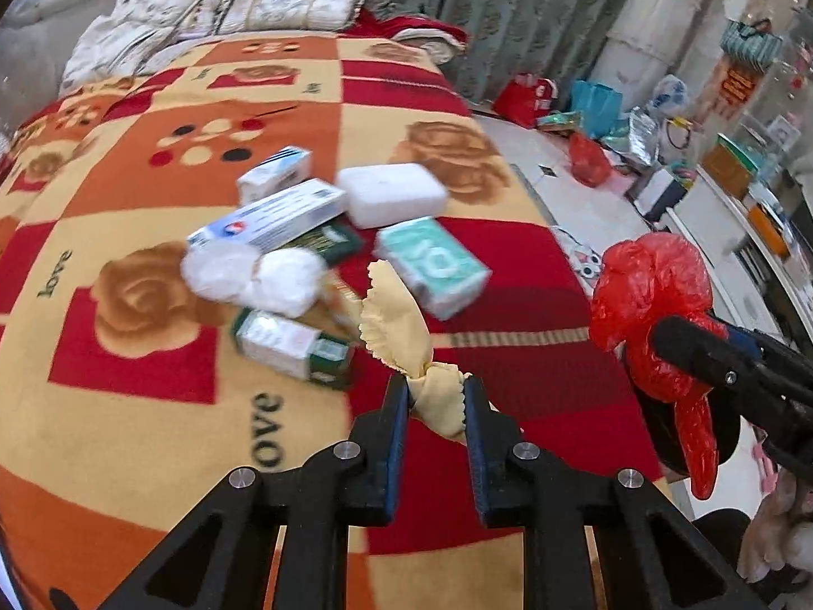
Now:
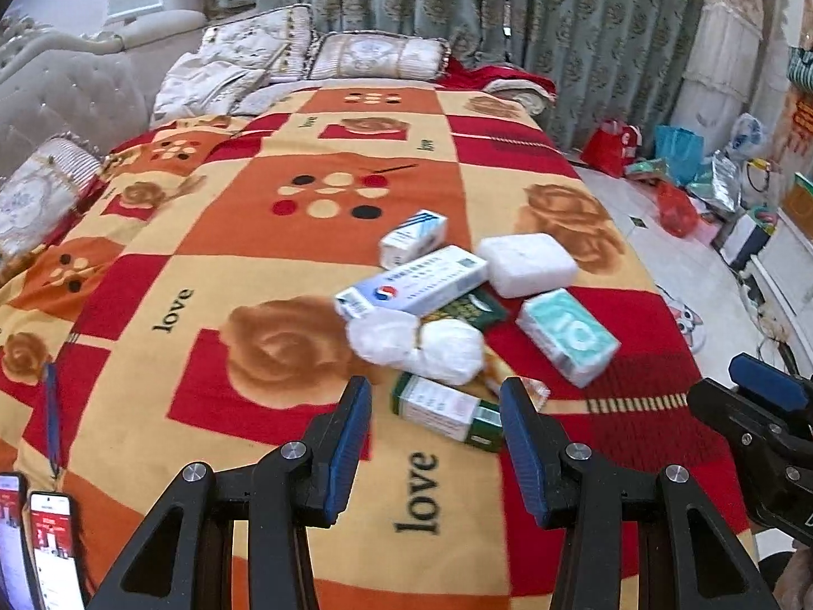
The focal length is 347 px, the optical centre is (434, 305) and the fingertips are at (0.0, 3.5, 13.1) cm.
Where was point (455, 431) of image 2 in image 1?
[296, 367]
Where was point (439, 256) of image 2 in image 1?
[296, 189]
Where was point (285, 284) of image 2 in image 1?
[152, 233]
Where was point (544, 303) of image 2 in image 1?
[401, 230]
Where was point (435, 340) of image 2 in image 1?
[271, 269]
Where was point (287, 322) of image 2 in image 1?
[148, 270]
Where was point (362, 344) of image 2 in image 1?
[199, 279]
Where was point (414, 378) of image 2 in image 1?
[253, 313]
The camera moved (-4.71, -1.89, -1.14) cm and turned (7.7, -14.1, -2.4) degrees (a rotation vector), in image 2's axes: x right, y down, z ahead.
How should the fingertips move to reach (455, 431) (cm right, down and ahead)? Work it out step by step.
In image 1: (296, 367)
Lens distortion: too large to triangulate
Depth ≈ 20.4 cm
Right of the camera ≈ 1.3 cm
Down from the camera ≈ 7.8 cm
From the fingertips = (right, down, depth) - fingertips = (1.3, 7.8, 20.4) - (0.0, 3.5, 13.1) = (1.3, 4.3, 7.3) cm
If I closed now, would that point be between the fingertips? no
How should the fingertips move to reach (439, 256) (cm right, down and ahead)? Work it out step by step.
In image 1: (296, 189)
Lens distortion: too large to triangulate
Depth ≈ 29.9 cm
Right of the camera = (x - centre x) * depth / focal length = (439 - 434) * 29.9 / 347 = 0.4 cm
Down from the camera = (y - centre y) * depth / focal length = (256 - 305) * 29.9 / 347 = -4.2 cm
From the fingertips = (right, down, depth) - fingertips = (0.4, -4.2, 29.9) - (0.0, 3.5, 13.1) = (0.4, -7.7, 16.8) cm
If I closed now, would that point be between the fingertips? no
